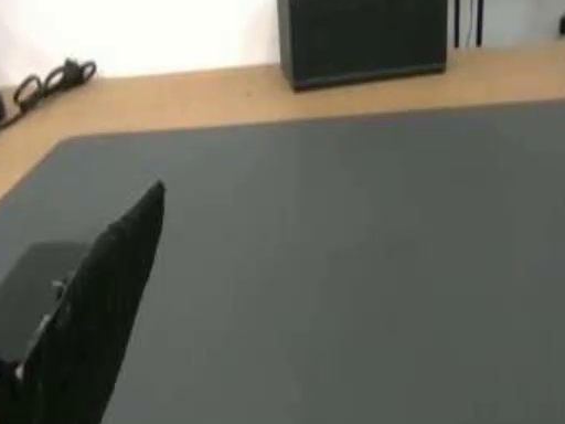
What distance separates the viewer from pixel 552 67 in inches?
25.82

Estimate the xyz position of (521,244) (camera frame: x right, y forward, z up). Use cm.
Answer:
(15.7, 34.0, -1.6)

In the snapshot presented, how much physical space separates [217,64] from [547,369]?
636 mm

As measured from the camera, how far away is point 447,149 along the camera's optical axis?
0.468m

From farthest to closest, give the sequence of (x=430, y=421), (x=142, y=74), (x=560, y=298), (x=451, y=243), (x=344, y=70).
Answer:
1. (x=142, y=74)
2. (x=344, y=70)
3. (x=451, y=243)
4. (x=560, y=298)
5. (x=430, y=421)

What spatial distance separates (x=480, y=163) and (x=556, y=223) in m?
0.095

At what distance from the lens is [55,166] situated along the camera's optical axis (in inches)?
20.72

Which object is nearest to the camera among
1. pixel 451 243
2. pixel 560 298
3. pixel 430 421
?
pixel 430 421

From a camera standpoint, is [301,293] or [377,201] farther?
[377,201]

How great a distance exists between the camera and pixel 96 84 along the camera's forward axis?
0.789 metres

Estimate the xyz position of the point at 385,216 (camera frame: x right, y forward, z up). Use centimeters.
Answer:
(7.4, 38.0, -0.3)

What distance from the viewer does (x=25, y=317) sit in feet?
0.296

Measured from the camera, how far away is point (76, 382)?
0.097 meters

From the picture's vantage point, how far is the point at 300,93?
0.642m

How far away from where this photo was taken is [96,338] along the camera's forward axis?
0.104 m

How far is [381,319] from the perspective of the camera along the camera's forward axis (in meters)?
0.294

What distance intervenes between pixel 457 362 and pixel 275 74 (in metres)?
0.516

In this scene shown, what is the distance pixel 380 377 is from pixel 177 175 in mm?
269

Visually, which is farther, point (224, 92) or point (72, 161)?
point (224, 92)

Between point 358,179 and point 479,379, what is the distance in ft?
0.654

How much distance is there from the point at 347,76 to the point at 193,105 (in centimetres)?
18.4

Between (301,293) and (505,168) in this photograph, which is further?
(505,168)

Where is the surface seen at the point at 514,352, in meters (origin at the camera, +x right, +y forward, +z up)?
(0.119, 0.264, -0.054)
